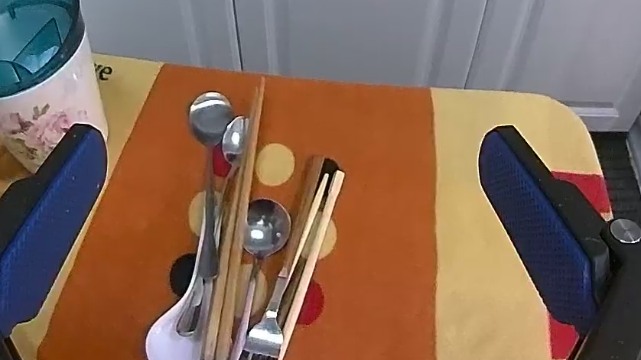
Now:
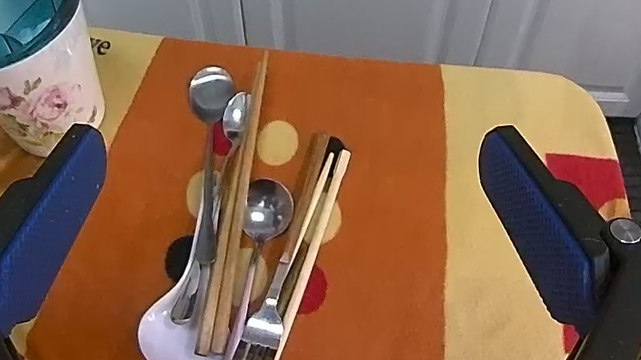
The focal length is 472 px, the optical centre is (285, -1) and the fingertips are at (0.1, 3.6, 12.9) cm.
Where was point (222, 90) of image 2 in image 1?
[221, 114]
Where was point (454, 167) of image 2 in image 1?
[444, 187]
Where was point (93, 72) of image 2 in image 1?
[97, 97]
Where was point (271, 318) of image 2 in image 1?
[272, 329]
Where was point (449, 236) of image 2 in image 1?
[439, 252]
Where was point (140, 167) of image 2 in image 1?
[142, 189]
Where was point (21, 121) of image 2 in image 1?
[29, 145]
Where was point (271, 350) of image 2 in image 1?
[272, 359]
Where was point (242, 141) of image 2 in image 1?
[241, 163]
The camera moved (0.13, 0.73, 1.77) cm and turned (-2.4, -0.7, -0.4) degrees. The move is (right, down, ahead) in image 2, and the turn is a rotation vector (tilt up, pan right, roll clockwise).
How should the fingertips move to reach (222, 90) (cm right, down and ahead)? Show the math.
In image 1: (221, 114)
Lens distortion: small
With the camera's turn undone = (221, 114) rotated by (2.4, 0.7, 0.4) degrees = (227, 93)
Shift in x = 227 − 222 = 5 px, too small to triangulate
Depth ≈ 38.3 cm
Right of the camera = (x − centre x) × depth / focal length = (222 − 285) × 38.3 / 472 = -5.1 cm
Down from the camera = (y − centre y) × depth / focal length = (90 − (-1)) × 38.3 / 472 = 7.4 cm
Offset = (right, down, depth) − fingertips = (-5.1, 7.4, 38.3) − (0.1, 3.6, 12.9) = (-5.2, 3.8, 25.4) cm
Between the fingers? no
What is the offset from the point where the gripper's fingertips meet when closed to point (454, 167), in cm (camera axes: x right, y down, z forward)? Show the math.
In image 1: (444, 187)
Lens distortion: too large to triangulate
Depth ≈ 31.9 cm
Right of the camera ≈ 12.6 cm
Down from the camera ≈ 12.5 cm
Offset = (right, down, depth) − fingertips = (12.6, 12.5, 31.9) − (0.1, 3.6, 12.9) = (12.5, 8.9, 19.0) cm
Between the fingers? no
